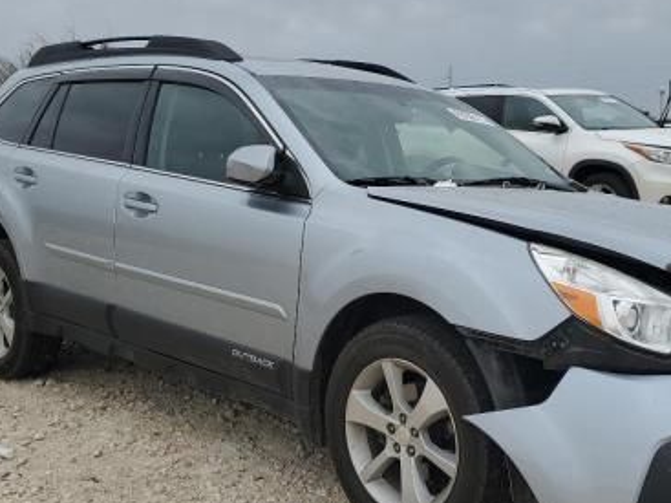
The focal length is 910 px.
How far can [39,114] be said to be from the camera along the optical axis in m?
4.90

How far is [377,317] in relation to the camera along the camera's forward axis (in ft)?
9.99

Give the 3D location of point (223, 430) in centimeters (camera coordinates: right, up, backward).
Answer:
(-49, -80, -416)

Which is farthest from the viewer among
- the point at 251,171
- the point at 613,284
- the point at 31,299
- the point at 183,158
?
the point at 31,299

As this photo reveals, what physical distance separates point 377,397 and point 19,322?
2465 millimetres

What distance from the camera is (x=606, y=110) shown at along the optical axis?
10098 mm

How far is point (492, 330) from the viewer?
2589 mm

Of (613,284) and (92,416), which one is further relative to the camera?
(92,416)

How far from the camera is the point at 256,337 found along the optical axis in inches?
133

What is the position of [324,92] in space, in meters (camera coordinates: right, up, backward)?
(-0.04, 0.67, -3.84)

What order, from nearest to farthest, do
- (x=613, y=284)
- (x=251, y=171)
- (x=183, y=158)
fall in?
(x=613, y=284) < (x=251, y=171) < (x=183, y=158)

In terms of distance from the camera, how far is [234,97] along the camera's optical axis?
12.2ft

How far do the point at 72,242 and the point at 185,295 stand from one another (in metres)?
0.93

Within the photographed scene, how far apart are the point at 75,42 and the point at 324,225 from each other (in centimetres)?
252

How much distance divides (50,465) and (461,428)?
1970 mm

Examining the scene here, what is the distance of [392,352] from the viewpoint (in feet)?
9.38

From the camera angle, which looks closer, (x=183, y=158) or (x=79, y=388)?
(x=183, y=158)

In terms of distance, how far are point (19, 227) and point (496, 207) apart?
2.70 m

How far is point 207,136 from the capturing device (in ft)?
12.5

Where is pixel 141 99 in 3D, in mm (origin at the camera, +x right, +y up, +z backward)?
(-866, 684, -4210)

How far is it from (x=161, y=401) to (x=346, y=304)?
1888 millimetres

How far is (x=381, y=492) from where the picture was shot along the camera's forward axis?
301cm

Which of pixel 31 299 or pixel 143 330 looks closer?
pixel 143 330
